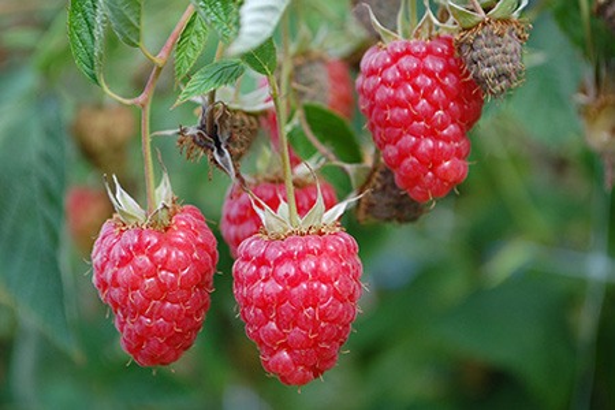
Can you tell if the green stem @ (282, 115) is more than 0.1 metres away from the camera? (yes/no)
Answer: Yes
